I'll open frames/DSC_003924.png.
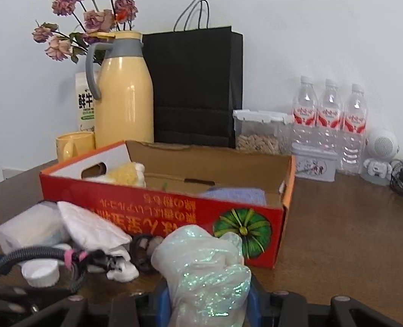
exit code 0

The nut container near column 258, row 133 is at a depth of 0.603 m.
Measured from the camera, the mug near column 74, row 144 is 0.583 m away.
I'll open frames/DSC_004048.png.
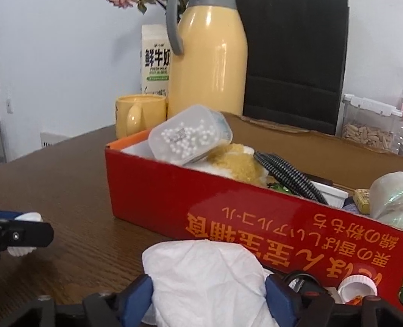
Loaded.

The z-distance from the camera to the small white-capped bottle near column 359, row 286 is 0.155 m.
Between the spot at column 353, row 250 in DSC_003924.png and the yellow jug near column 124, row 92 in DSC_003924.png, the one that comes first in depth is the spot at column 353, row 250 in DSC_003924.png.
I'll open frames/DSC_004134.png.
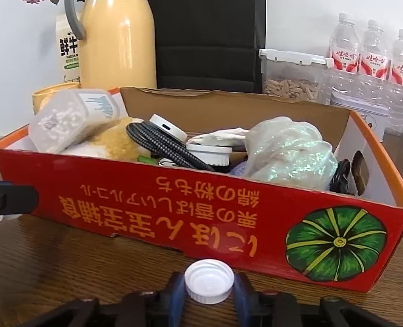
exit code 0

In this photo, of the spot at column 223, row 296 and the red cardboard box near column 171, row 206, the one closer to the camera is the spot at column 223, row 296.
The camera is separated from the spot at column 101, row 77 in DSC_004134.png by 0.433 m.
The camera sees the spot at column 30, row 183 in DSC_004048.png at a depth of 0.336 m.
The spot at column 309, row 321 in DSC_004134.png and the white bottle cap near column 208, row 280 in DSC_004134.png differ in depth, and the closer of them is the spot at column 309, row 321 in DSC_004134.png.
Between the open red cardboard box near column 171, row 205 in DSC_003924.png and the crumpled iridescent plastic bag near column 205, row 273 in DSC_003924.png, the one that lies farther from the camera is the open red cardboard box.
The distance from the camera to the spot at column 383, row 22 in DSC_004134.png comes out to 0.442 m.
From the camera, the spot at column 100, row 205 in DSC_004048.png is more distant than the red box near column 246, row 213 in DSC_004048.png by 0.098 m.
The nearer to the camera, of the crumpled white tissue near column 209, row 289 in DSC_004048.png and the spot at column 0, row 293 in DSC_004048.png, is the crumpled white tissue near column 209, row 289 in DSC_004048.png.
